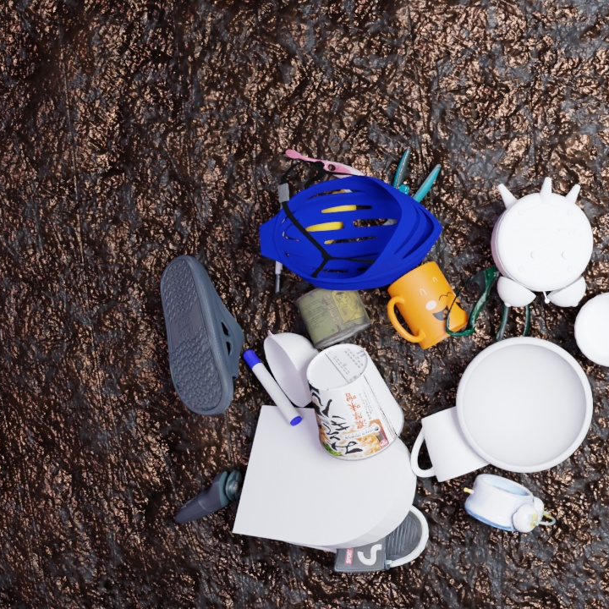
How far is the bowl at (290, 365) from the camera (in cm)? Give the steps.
Opposite edges: (295, 333), (295, 405)
Real span ≈ 10.6 cm
Span in the image = 405 − 333 = 72 px
Focal length ≈ 780 px
Depth = focal length × real span / span in the image = 780 × 10.6 / 72 = 114.8 cm
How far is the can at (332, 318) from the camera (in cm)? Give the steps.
Opposite edges: (305, 323), (362, 300)
Real span ≈ 8.9 cm
Span in the image = √((362 − 305)² + (323 − 300)²) = 61 px
Depth = focal length × real span / span in the image = 780 × 8.9 / 61 = 113.8 cm
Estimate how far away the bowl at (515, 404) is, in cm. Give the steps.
Opposite edges: (455, 404), (592, 404)
Real span ≈ 18.3 cm
Span in the image = 592 − 455 = 137 px
Depth = focal length × real span / span in the image = 780 × 18.3 / 137 = 104.2 cm
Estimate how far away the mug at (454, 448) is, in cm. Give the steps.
Opposite edges: (413, 471), (471, 448)
Real span ≈ 8.8 cm
Span in the image = √((471 − 413)² + (471 − 448)²) = 62 px
Depth = focal length × real span / span in the image = 780 × 8.8 / 62 = 110.7 cm
